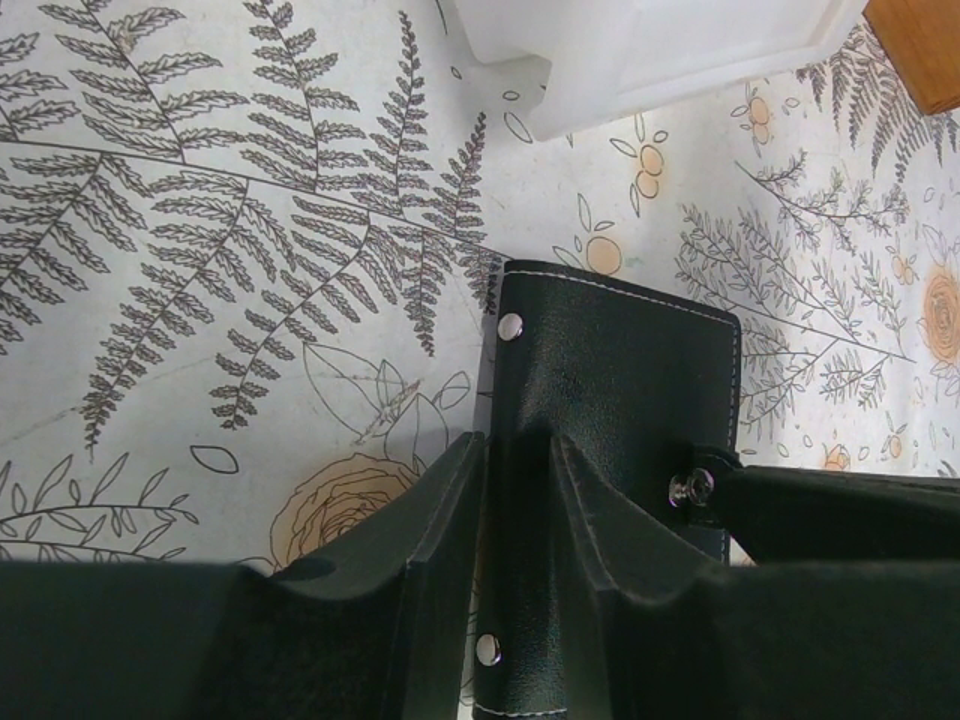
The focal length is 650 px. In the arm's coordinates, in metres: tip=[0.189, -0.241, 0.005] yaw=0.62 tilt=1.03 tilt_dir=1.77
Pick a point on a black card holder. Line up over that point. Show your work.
Black card holder: at (617, 366)
Going straight down, the gripper lands at: (515, 447)
Offset right in the image ≈ 0.029 m
Offset up in the image ≈ 0.018 m
Image right, in the arm's axes = (cos(yaw), sin(yaw)) = (cos(0.62), sin(0.62)) = (0.814, 0.581)
Image up, in the arm's axes = (-sin(yaw), cos(yaw)) = (-0.581, 0.814)
Move = offset right · image right + offset up · image up = 0.029 · (0.814, 0.581) + 0.018 · (-0.581, 0.814) = (0.013, 0.032) m
Target = tip + move = (0.189, -0.241) + (0.013, 0.032) = (0.202, -0.209) m
Distance to move = √(0.013² + 0.032²) = 0.035 m
Lined up to begin with (within 0.02 m)? 0.035 ≥ 0.02, so no
